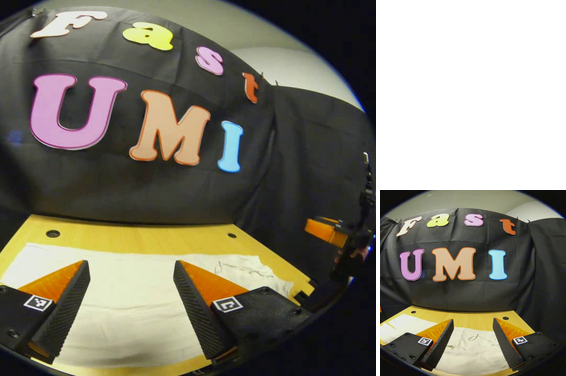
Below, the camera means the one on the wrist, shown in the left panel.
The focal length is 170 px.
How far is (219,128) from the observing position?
2.186ft

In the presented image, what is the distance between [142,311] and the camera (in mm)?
262

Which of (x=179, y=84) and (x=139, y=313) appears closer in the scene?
(x=139, y=313)

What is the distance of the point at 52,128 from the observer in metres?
0.361

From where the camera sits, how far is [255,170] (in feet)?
2.601

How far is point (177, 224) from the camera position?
76.3cm

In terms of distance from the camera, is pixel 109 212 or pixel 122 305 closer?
pixel 122 305

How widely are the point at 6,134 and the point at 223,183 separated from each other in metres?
0.896

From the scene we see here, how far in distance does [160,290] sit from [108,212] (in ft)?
1.284

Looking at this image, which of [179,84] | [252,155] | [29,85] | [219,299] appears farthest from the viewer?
[252,155]

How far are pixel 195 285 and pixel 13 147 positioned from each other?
0.639m

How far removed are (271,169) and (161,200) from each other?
0.597 meters

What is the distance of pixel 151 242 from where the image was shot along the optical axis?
573 millimetres

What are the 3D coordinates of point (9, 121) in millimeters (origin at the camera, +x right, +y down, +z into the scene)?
(-542, -266, 258)

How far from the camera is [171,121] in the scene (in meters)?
0.563

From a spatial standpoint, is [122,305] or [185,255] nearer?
[122,305]

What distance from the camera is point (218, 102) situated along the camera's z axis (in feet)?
2.057

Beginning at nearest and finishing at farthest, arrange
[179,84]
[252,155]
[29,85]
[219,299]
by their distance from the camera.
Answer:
[219,299], [29,85], [179,84], [252,155]

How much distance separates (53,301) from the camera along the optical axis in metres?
0.049

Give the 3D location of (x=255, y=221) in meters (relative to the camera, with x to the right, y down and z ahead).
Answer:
(0.391, 0.203, 0.878)

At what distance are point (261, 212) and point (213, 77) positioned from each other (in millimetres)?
773

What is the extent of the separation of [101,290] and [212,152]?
2.196 ft

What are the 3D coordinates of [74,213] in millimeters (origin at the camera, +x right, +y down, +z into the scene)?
(-418, 112, 516)
